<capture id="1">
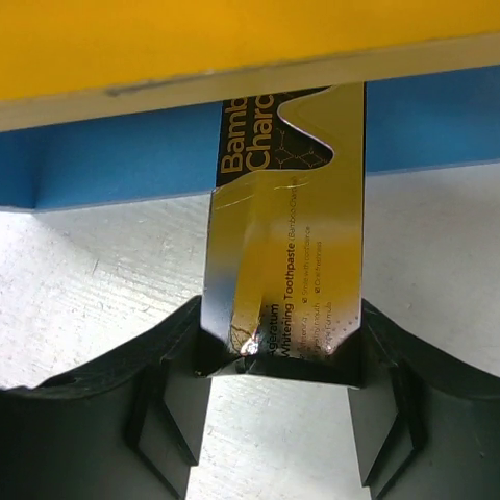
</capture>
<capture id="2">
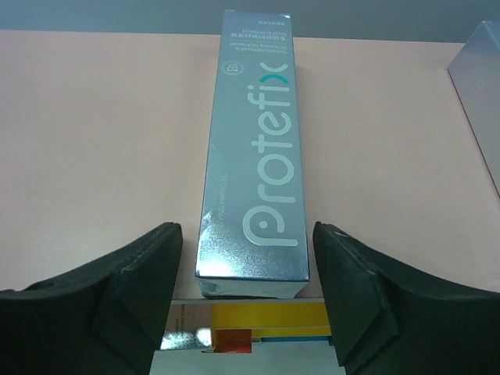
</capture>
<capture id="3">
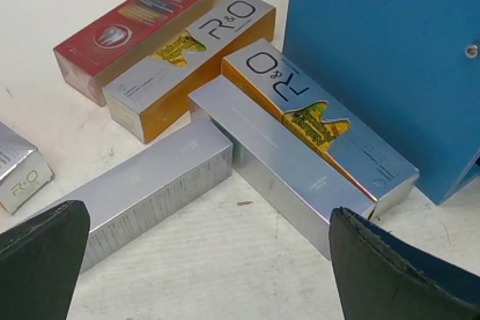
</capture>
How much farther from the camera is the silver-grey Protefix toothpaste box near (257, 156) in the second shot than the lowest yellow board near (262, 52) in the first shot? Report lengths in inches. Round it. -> 3in
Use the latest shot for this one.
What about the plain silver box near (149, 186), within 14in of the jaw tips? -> Yes
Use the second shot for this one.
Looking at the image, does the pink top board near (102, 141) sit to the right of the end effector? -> No
